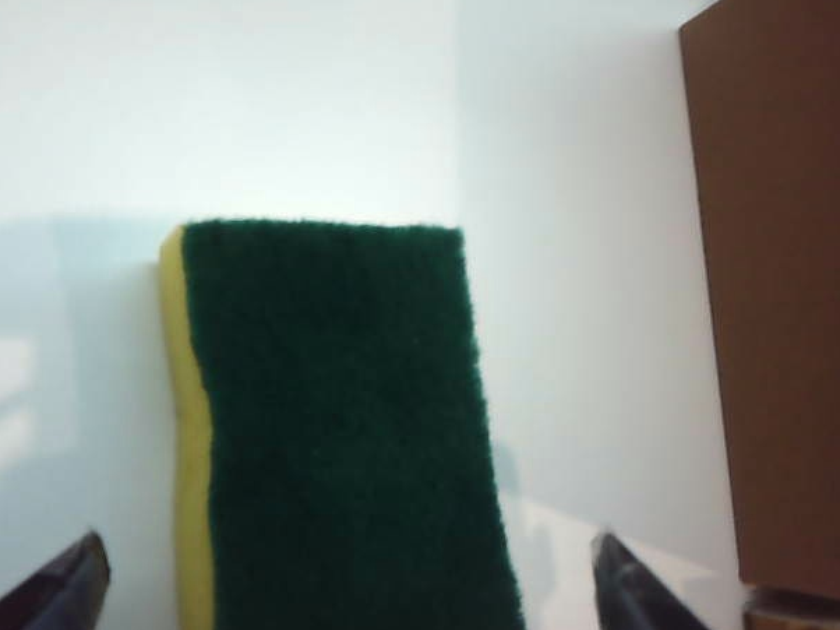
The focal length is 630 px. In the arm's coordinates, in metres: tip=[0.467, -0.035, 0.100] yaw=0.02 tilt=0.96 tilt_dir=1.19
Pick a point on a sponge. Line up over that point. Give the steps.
Sponge: at (338, 504)
Where the gripper would land: (280, 550)
Gap right in the image ~ 0.011 m
Gap up in the image ~ 0.009 m
Image right, in the arm's axes = (cos(yaw), sin(yaw)) = (cos(0.02), sin(0.02)) = (1.000, 0.020)
Image up, in the arm's axes = (-sin(yaw), cos(yaw)) = (-0.020, 1.000)
Move = gap right * image right + gap up * image up = 0.011 * (1.000, 0.020) + 0.009 * (-0.020, 1.000) = (0.011, 0.009) m
Goal = tip + move = (0.467, -0.035) + (0.011, 0.009) = (0.478, -0.026) m
Distance to move = sqrt(0.011**2 + 0.009**2) = 0.014 m
Lined up to begin with (within 0.02 m)? 0.014 < 0.02, so yes
